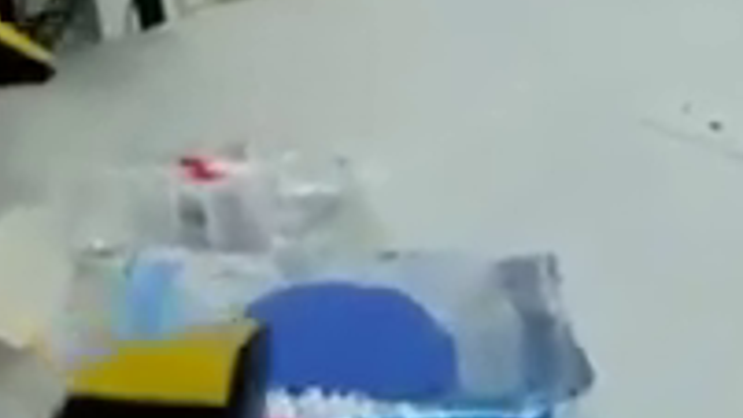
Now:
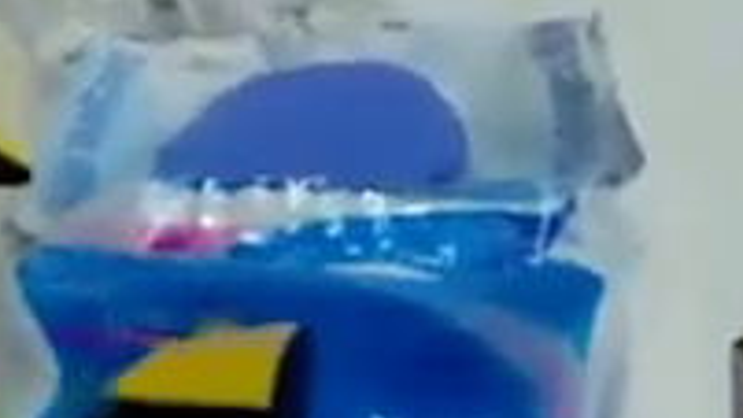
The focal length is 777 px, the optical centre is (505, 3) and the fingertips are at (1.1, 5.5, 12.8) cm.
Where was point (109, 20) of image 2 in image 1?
[144, 227]
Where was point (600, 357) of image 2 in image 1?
out of view
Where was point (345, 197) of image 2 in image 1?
[379, 405]
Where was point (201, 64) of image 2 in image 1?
[230, 275]
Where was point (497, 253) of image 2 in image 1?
out of view
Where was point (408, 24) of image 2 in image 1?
[398, 253]
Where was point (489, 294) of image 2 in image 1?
out of view
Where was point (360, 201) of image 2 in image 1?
[396, 410]
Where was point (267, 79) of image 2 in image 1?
[287, 292]
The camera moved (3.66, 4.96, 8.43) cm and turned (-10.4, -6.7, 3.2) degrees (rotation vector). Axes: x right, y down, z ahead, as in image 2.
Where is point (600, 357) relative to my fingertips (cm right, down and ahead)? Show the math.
Match in image 1: out of view, so can't triangulate
Depth by eye: about 13.5 cm
Right of the camera: about 1.8 cm
Down from the camera: about 6.7 cm
From the fingertips = (right, down, depth) - fingertips = (1.8, 6.7, 13.5) - (1.1, 5.5, 12.8) = (0.7, 1.2, 0.7) cm
Between the fingers? maybe
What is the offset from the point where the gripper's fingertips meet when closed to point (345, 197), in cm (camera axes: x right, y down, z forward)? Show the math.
Match in image 1: (379, 405)
Lens distortion: noticeable, but triangulation still works here
Without the rotation = (379, 405) rotated by (10.4, 6.7, -3.2) degrees = (494, 240)
Parallax in x = 494 - 345 = 149 px
Pixels from centre = 494 - 505 = -11 px
Depth = (focal length * move right - pixels from centre * move ahead) / parallax = (777 * 3.66 - (-11) * 8.43) / 149 = (2843.82 - (-92.73)) / 149 = 2936.55 / 149 = 19.7 cm
Right of the camera: about -4.2 cm
Down from the camera: about 5.1 cm
From the fingertips = (right, down, depth) - fingertips = (-4.2, 5.1, 19.7) - (1.1, 5.5, 12.8) = (-5.3, -0.4, 6.9) cm
Between the fingers? no
